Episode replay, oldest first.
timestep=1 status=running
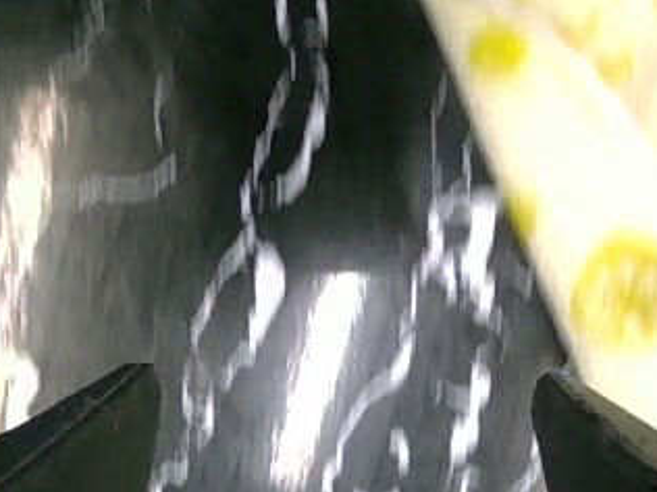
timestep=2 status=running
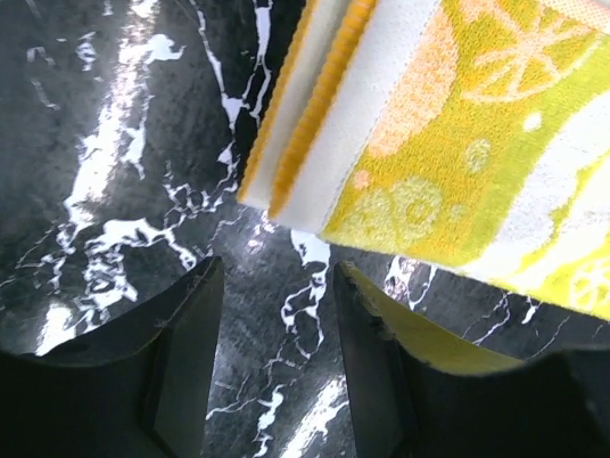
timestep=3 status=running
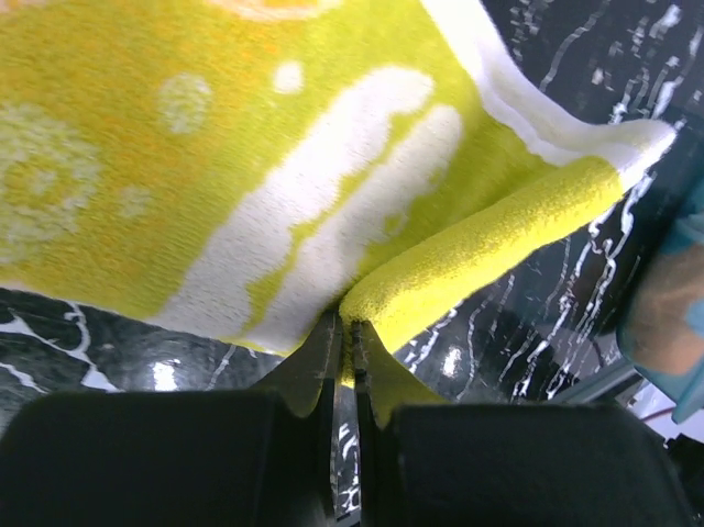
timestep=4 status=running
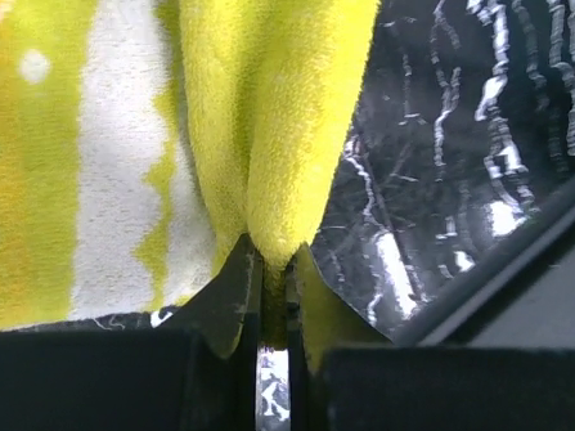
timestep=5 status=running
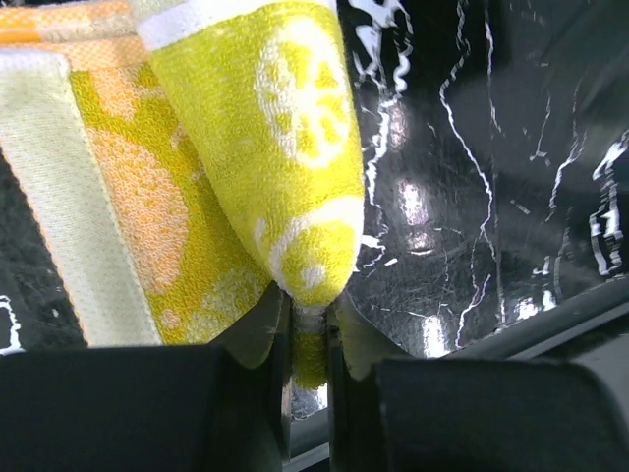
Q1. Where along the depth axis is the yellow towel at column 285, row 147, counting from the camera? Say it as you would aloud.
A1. four inches

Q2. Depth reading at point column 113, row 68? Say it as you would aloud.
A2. five inches

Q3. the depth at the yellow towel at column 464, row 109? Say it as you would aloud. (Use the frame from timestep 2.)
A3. seven inches

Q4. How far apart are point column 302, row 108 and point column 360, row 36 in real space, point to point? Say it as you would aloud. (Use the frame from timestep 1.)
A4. one inch

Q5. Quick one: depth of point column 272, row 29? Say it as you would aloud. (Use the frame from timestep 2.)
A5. six inches

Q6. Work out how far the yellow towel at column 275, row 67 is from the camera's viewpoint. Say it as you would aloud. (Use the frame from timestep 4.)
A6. five inches

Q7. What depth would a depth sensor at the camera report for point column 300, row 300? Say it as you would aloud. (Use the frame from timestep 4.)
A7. four inches

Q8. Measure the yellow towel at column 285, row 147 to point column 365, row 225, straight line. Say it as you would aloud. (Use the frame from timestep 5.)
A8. three inches

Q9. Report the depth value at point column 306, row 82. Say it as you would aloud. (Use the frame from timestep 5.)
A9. four inches

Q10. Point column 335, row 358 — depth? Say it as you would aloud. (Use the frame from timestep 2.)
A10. nine inches

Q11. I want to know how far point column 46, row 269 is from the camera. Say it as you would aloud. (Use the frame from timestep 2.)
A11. eight inches

